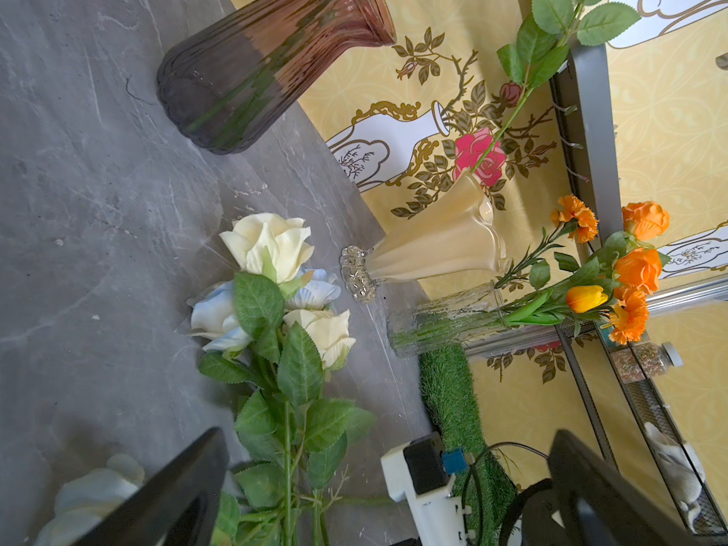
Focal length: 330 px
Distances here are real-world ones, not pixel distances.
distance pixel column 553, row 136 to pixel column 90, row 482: 722 mm
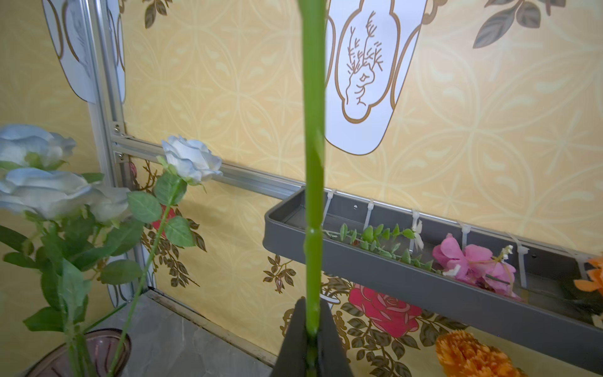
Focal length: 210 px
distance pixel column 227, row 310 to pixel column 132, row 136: 453 mm
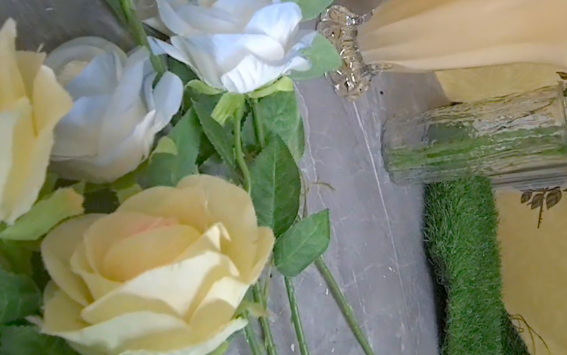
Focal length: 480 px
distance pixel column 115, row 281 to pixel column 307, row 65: 157 mm
